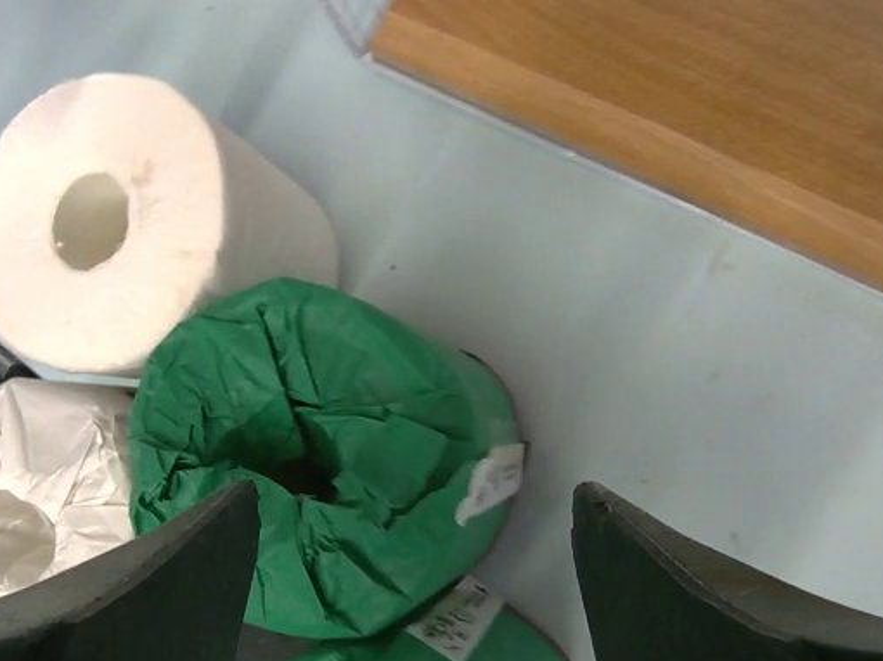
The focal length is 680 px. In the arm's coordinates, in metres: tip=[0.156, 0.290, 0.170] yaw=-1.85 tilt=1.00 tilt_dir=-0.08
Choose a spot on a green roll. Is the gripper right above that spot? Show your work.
Green roll: at (378, 440)
Going straight down, the gripper lands at: (459, 492)
Offset right in the image ≈ -0.021 m
Offset up in the image ≈ 0.015 m
Image right, in the arm's axes = (cos(yaw), sin(yaw)) = (cos(-1.85), sin(-1.85)) = (-0.276, -0.961)
Image up, in the arm's axes = (-sin(yaw), cos(yaw)) = (0.961, -0.276)
Move = offset right × image right + offset up × image up = -0.021 × (-0.276, -0.961) + 0.015 × (0.961, -0.276) = (0.020, 0.016) m
New position = tip + move = (0.156, 0.290) + (0.020, 0.016) = (0.176, 0.306) m
Distance to move = √(0.020² + 0.016²) = 0.026 m
Lined up (within 0.02 m)? 0.026 ≥ 0.02, so no
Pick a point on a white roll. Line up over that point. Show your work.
White roll: at (127, 211)
Going straight down, the gripper lands at: (459, 492)
Offset right in the image ≈ -0.126 m
Offset up in the image ≈ 0.101 m
Image right, in the arm's axes = (cos(yaw), sin(yaw)) = (cos(-1.85), sin(-1.85)) = (-0.276, -0.961)
Image up, in the arm's axes = (-sin(yaw), cos(yaw)) = (0.961, -0.276)
Move = offset right × image right + offset up × image up = -0.126 × (-0.276, -0.961) + 0.101 × (0.961, -0.276) = (0.132, 0.093) m
New position = tip + move = (0.156, 0.290) + (0.132, 0.093) = (0.288, 0.383) m
Distance to move = √(0.132² + 0.093²) = 0.161 m
Lined up before the move (within 0.02 m)? 0.161 ≥ 0.02, so no
